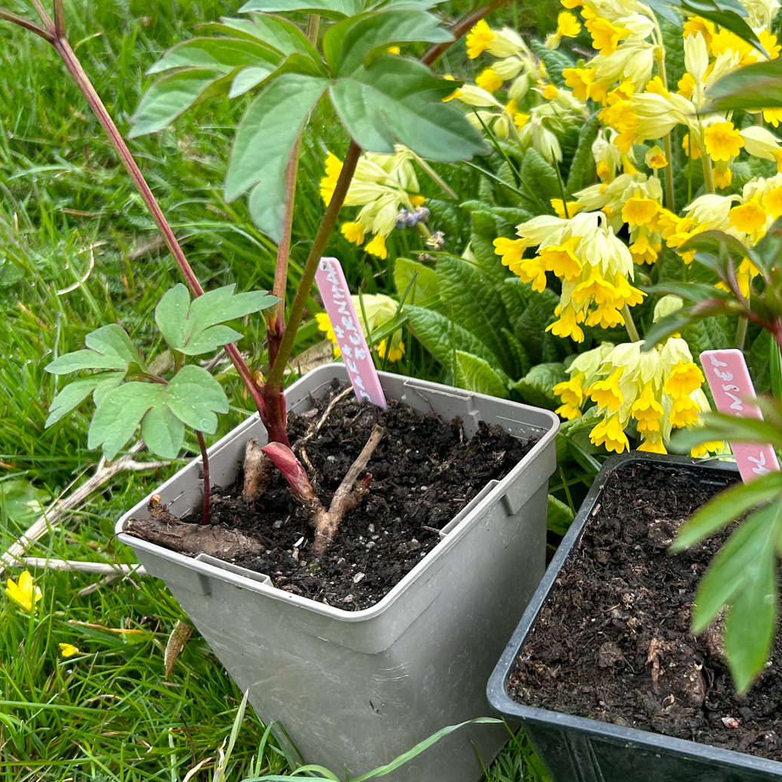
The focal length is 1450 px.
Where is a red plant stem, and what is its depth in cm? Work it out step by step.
Location: (148, 197)
Edge pixels: (58, 36), (260, 409)
Size in pixels = √((260 − 58)² + (409 − 36)²) = 424 px
Actual size ≈ 14.4 cm
Distance from the camera = focal length × actual size ÷ size in pixels = 1450 × 14.4 ÷ 424 = 49.2 cm
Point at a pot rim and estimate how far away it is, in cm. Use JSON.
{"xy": [685, 745], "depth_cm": 45.7}
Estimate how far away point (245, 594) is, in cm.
51.2
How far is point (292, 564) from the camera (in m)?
0.534
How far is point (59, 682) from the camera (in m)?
0.622
